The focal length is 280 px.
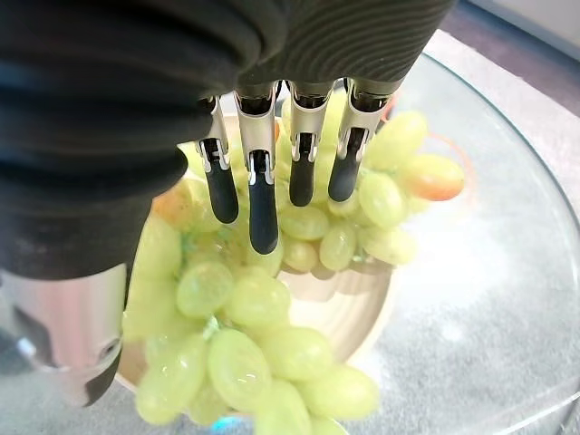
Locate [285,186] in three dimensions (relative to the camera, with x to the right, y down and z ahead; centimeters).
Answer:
(0.5, -2.6, 16.5)

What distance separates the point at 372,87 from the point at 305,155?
0.043m

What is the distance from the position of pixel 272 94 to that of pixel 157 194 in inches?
2.41

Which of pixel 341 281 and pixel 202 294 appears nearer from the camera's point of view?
pixel 202 294

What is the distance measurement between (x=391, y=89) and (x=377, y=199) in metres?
0.065

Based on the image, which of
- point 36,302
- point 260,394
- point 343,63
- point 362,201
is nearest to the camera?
point 36,302

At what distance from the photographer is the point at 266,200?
13.1 cm

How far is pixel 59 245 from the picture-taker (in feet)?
0.177

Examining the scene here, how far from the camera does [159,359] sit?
0.114 m

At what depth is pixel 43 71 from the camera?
0.138 feet

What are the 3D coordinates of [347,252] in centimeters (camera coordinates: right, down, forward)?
(4.2, 1.2, 16.7)

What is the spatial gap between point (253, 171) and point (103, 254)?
75 mm

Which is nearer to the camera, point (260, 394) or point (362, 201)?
point (260, 394)

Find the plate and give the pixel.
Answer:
(363, 314)

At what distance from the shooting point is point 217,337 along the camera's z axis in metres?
0.117

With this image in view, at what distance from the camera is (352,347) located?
0.155 m

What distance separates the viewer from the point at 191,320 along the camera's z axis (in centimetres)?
12.4

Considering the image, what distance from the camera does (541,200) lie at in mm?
220
